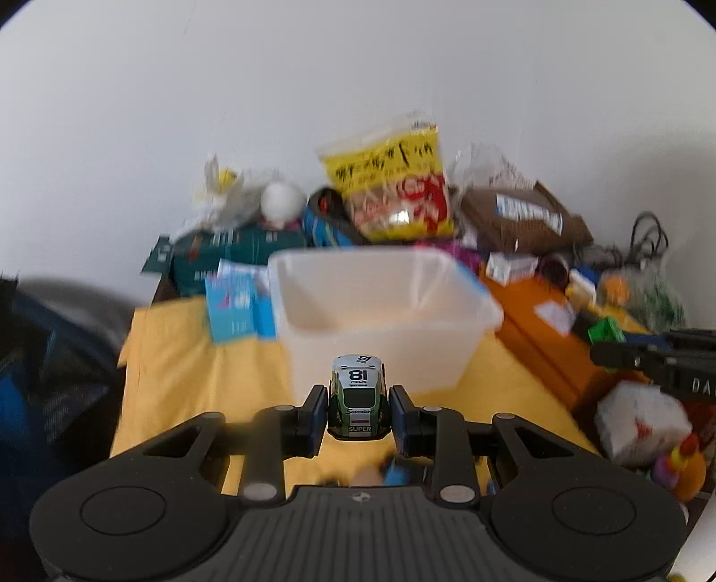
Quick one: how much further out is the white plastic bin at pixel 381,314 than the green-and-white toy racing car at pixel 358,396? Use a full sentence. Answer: Behind the green-and-white toy racing car at pixel 358,396, at a greater camera distance, sits the white plastic bin at pixel 381,314, by 41.9 centimeters.
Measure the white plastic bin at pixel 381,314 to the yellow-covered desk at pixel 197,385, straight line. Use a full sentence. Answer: Measured in 3D, the distance from the white plastic bin at pixel 381,314 to the yellow-covered desk at pixel 197,385 is 31.1 centimeters.
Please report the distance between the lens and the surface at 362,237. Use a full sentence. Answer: From the look of it, the surface at 362,237 is 64.8 centimeters from the camera.
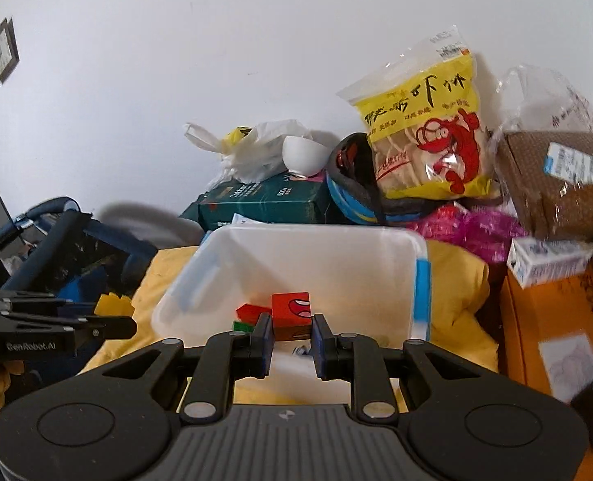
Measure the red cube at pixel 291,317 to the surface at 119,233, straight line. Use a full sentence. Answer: Measured in 3D, the distance from the red cube at pixel 291,317 to the surface at 119,233 is 83.6 centimeters.
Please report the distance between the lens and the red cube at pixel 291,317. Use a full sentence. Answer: From the look of it, the red cube at pixel 291,317 is 13.7 centimeters from the camera.
